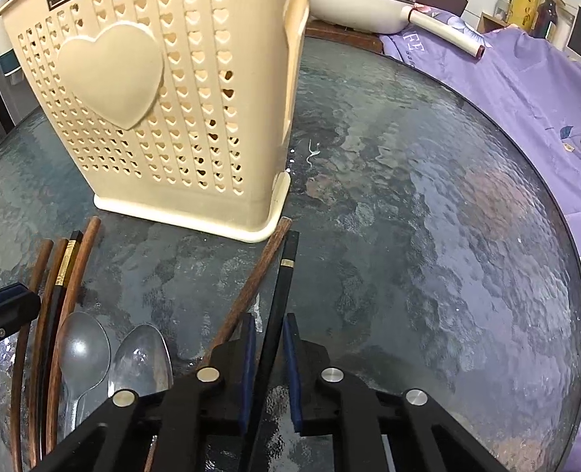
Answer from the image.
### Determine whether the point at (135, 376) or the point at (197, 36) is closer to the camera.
point at (197, 36)

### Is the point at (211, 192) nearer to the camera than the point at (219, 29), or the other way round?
point at (219, 29)

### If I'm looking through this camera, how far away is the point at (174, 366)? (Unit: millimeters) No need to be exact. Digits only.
113

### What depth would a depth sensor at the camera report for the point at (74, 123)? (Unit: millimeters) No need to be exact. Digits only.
100

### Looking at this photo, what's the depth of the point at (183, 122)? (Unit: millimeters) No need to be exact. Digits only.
97

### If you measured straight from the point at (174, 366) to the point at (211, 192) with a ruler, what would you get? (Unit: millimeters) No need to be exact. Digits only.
87

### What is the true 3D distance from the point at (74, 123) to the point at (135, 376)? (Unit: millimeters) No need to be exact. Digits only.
126

